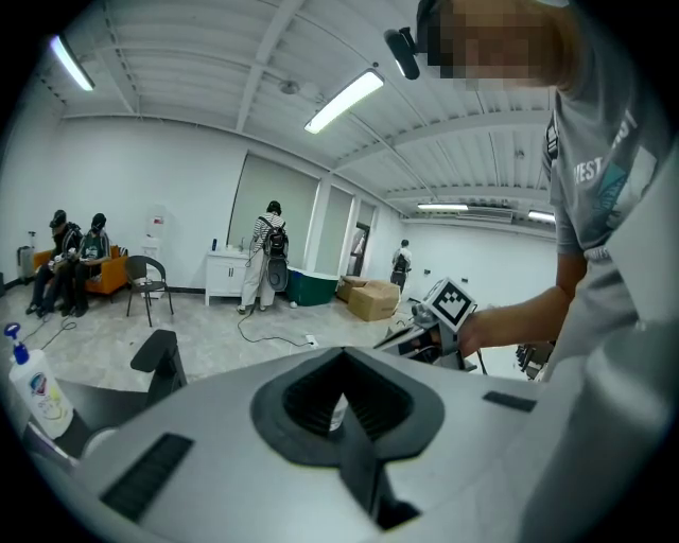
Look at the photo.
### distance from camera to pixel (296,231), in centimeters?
Measured from the camera, pixel (296,231) is 303.1 centimeters away.

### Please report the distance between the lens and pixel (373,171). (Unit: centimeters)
The camera is separated from pixel (373,171) by 292.0 centimeters.

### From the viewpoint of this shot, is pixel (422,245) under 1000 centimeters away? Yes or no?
Yes

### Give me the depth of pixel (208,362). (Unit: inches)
The range from the camera to pixel (208,362) is 40.0 inches.

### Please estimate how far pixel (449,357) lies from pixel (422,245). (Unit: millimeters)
The Euclidean distance from pixel (449,357) to pixel (422,245) measures 4910 millimeters.

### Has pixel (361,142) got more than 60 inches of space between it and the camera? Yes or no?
Yes

